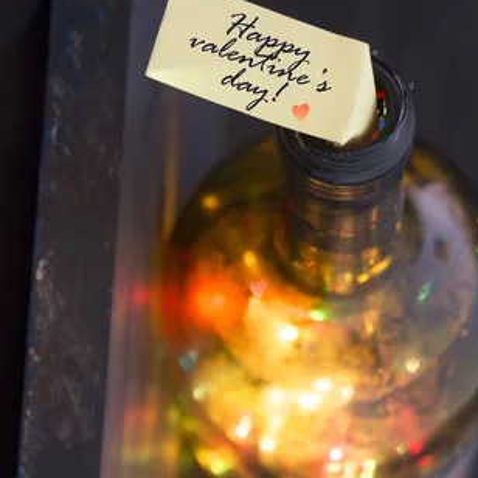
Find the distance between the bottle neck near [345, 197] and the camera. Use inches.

13.8

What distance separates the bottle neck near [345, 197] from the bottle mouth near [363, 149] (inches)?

0.7

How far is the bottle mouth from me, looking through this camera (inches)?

13.2

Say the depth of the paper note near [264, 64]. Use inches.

12.9

